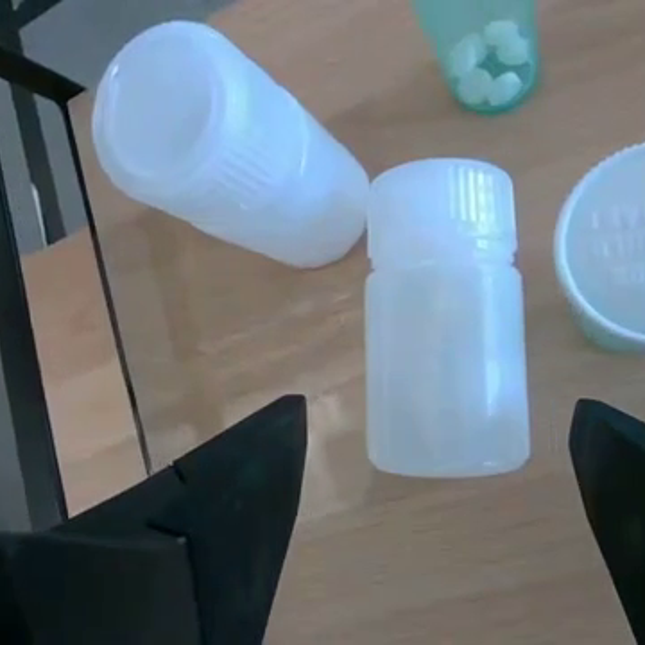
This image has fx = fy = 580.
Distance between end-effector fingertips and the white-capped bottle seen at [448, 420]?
0.4cm.
